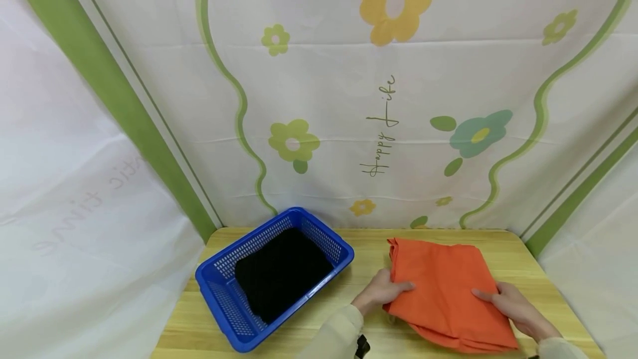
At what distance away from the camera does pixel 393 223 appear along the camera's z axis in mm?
771

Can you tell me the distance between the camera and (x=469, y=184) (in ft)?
2.028

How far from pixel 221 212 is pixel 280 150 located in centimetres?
37.6

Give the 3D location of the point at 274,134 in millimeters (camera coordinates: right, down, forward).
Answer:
(-104, -116, 537)

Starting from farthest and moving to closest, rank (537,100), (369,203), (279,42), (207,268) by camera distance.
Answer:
1. (369,203)
2. (207,268)
3. (537,100)
4. (279,42)

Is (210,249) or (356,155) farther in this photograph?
(210,249)

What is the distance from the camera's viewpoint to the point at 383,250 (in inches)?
27.87

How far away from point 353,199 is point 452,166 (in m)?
0.275

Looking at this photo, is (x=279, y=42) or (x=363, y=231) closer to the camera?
(x=279, y=42)

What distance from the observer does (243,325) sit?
1.773 feet

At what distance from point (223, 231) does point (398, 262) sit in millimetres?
622

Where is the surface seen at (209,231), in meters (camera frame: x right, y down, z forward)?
(-0.375, 0.195, 0.791)

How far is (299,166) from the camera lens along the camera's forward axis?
59.8 cm

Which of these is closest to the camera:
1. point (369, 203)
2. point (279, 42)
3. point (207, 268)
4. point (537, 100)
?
point (279, 42)

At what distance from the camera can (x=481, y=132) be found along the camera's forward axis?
49.8 cm

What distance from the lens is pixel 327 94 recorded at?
0.458 meters

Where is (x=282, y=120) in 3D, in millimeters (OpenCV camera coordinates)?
(-80, -145, 509)

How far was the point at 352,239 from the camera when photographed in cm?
73.5

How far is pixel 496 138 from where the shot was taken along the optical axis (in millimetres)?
516

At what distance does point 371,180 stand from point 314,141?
0.203 metres

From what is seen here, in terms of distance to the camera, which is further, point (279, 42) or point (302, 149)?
point (302, 149)

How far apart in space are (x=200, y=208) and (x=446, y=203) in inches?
29.85

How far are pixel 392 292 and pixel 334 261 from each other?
20.7cm
